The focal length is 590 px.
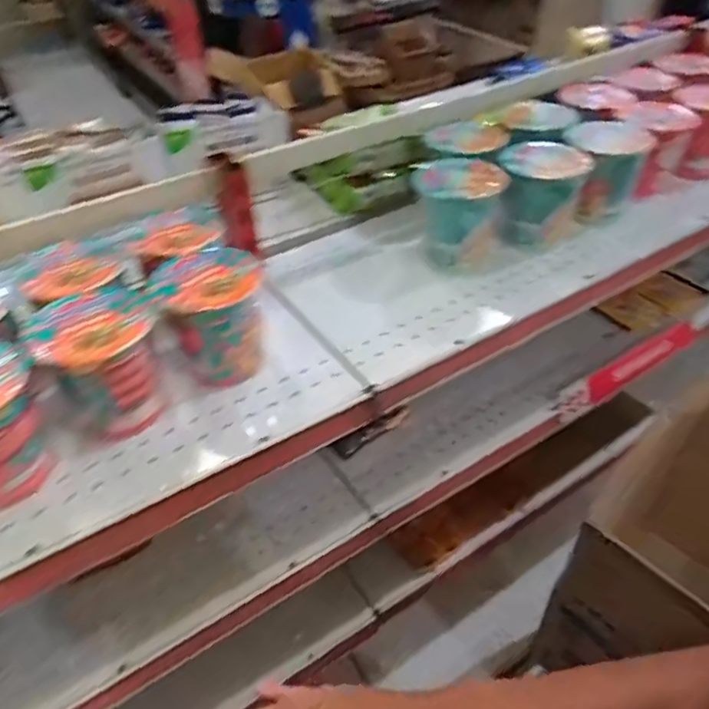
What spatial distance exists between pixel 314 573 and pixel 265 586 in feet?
0.20

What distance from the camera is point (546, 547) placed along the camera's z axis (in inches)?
52.57

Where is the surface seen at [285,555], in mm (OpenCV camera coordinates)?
(-86, 248, 731)

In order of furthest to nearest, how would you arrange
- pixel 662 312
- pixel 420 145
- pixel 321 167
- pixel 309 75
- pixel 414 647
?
pixel 309 75
pixel 414 647
pixel 662 312
pixel 321 167
pixel 420 145

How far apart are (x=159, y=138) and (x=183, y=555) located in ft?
1.75

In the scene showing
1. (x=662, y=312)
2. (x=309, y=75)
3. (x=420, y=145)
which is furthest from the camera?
(x=309, y=75)

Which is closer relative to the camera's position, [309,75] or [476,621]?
[476,621]

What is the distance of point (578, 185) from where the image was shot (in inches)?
28.09

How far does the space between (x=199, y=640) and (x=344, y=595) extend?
1.023 ft

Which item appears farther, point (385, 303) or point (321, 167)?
point (321, 167)

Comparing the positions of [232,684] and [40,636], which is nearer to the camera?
[40,636]

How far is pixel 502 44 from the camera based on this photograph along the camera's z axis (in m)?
2.56

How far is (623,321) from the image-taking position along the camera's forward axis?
3.263 feet

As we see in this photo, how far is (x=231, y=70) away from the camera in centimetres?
212.1

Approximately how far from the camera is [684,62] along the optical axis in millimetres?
929

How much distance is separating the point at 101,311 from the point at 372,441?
16.65 inches

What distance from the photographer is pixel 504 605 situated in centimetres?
127.5

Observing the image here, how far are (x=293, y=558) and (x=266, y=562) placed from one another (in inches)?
1.33

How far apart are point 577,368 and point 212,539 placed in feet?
1.96

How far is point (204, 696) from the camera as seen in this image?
2.938 ft

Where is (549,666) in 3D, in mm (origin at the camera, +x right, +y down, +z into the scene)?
(328, 527, 1002)

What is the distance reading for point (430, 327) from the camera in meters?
0.68

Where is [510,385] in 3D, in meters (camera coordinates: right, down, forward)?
(0.236, 0.047, 0.896)
